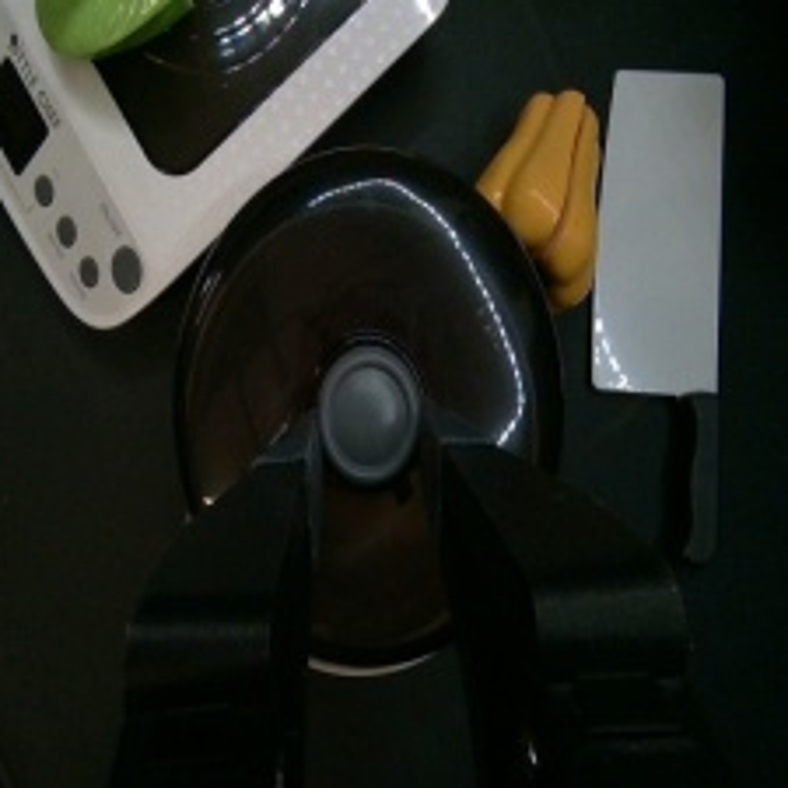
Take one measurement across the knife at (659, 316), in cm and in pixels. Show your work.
True size ≈ 5.3 cm
Edge pixels: (593, 315), (715, 317)
Size in the image = √((715 − 593)² + (317 − 315)²) = 122 px
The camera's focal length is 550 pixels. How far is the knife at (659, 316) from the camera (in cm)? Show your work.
Distance from the camera = focal length × true size ÷ size in the image = 550 × 5.3 ÷ 122 = 23.9 cm
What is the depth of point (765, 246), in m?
0.237
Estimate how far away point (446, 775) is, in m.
0.239
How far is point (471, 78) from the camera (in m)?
0.240
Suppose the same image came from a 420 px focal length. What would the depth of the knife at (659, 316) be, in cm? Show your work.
Distance from the camera = focal length × true size ÷ size in the image = 420 × 5.3 ÷ 122 = 18.2 cm
